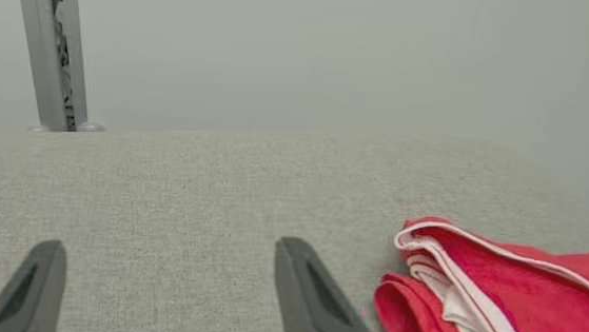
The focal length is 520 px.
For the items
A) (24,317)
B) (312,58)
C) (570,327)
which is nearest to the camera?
(24,317)

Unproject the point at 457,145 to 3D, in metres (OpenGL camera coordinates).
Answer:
(0.123, 0.015, -0.449)

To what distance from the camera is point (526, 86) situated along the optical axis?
0.766m

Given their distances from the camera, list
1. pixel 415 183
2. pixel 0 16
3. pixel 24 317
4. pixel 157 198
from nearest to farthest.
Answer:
pixel 24 317 < pixel 157 198 < pixel 415 183 < pixel 0 16

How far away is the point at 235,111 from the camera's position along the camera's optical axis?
27.20 inches

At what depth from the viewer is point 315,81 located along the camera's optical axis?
2.274 ft

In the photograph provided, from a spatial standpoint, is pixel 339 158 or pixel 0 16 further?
pixel 0 16

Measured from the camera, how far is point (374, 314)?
0.258m

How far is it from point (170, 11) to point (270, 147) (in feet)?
0.964

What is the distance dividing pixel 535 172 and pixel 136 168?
289mm

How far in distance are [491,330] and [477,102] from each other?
1.928 ft

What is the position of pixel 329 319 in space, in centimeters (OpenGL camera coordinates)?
(0.5, -2.4, -8.7)

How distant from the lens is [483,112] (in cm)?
77.4

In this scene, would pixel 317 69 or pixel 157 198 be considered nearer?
pixel 157 198

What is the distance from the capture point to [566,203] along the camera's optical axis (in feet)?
1.276

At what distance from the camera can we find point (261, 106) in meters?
0.696

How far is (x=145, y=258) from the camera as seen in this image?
260 mm

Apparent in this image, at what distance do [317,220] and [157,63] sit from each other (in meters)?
0.394

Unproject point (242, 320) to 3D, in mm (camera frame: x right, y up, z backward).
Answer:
(-23, -71, -238)

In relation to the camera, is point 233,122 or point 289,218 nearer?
point 289,218

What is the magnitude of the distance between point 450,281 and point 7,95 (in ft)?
1.843

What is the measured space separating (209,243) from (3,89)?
1.510 feet

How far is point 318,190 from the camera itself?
35.0cm
